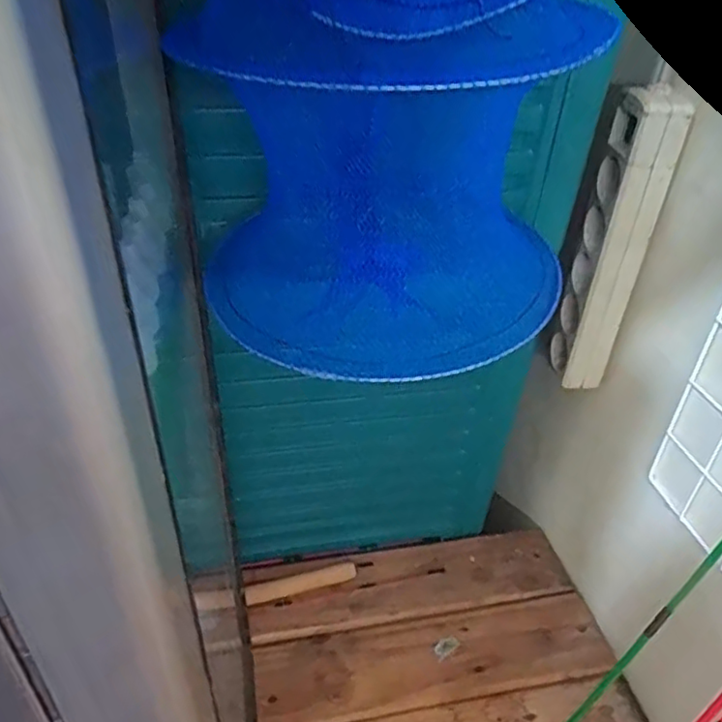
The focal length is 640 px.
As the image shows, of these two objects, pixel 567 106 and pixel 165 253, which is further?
pixel 567 106

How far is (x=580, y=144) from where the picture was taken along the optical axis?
0.489 m

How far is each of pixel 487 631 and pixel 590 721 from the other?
126 millimetres

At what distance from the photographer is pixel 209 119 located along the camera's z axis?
39.8 centimetres

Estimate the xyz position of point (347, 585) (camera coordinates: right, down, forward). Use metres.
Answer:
(-0.015, 0.255, 0.725)

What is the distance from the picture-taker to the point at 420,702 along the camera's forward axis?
0.624 meters

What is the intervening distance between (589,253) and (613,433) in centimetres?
20.3

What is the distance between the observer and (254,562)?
72.6 cm

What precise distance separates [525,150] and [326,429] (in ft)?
1.018

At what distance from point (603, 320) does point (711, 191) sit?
0.147 meters

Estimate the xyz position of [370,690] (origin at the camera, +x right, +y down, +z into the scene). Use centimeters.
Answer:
(0.9, 32.6, 62.9)

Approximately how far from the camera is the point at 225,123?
0.415 metres

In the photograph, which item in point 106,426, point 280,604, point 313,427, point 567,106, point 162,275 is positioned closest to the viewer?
point 106,426

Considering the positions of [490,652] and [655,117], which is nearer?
[655,117]

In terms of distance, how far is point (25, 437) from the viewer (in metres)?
0.115

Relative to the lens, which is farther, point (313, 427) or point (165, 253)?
point (313, 427)

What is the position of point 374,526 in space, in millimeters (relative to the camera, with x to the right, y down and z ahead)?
(15, 194, 743)

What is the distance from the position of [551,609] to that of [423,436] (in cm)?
24.9

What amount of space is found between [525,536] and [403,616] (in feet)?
0.613

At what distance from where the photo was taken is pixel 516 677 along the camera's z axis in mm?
644

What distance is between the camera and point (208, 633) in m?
0.650

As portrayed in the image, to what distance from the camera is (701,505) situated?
0.536m

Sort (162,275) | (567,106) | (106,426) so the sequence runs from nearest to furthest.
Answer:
(106,426)
(162,275)
(567,106)
